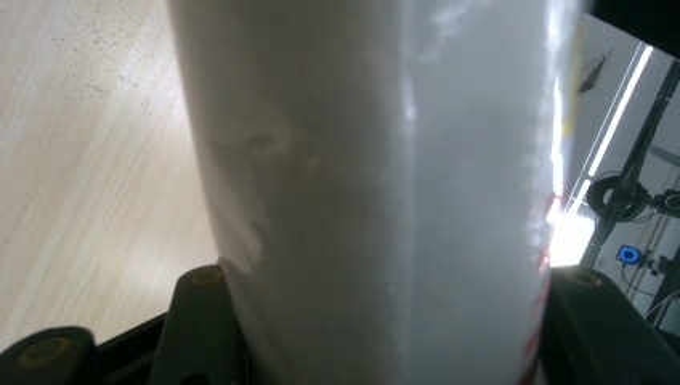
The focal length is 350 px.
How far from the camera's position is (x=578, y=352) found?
2.24 inches

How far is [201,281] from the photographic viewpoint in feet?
0.251

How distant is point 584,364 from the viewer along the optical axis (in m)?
0.055

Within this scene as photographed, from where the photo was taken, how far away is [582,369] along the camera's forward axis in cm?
5.5
